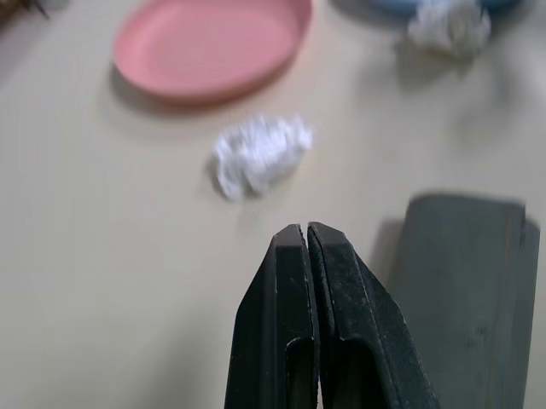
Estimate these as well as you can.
(1) As seen in the photo, which lies farther from the camera: the spot at (433, 32) or the spot at (523, 296)?
Solution: The spot at (433, 32)
(2) How far back from the lens is the spot at (544, 287) in millimeters?
Solution: About 175 mm
(3) How much is the distance from the spot at (428, 206) to the spot at (117, 61) in millimeters?
Solution: About 310 mm
(4) whats closer to the camera the spot at (117, 61) or the spot at (428, 206)
Solution: The spot at (428, 206)
(5) depth of the spot at (453, 248)
[millimeters]
Solution: About 155 mm
(6) In this picture, how far from the camera is the spot at (484, 227) in millimeters?
Solution: About 156 mm
(7) How far would I have to move to get from the spot at (544, 287) to the spot at (453, 248) in a straight line in millimeters?
Solution: About 67 mm
